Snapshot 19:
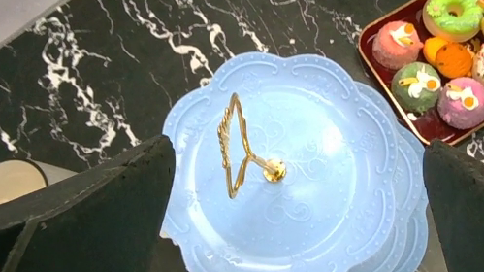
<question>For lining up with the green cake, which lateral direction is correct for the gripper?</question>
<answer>right</answer>
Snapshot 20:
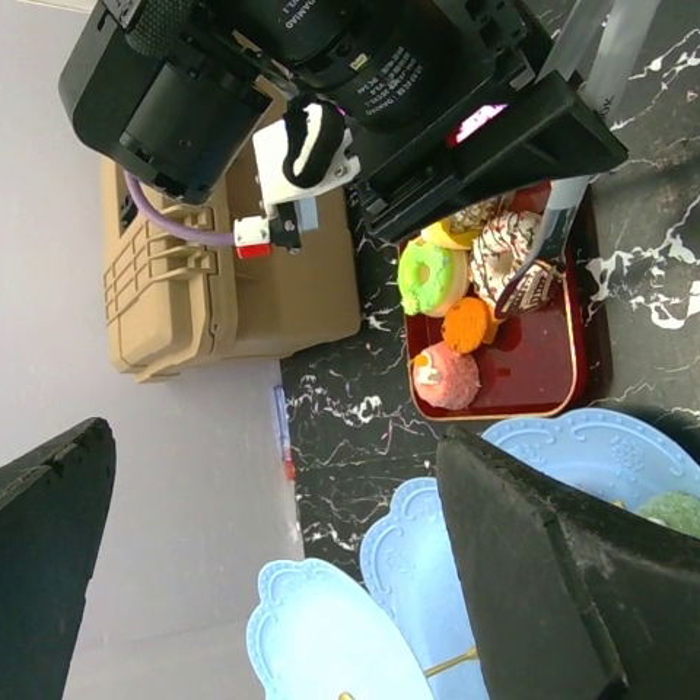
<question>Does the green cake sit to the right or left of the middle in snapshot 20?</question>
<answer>right</answer>
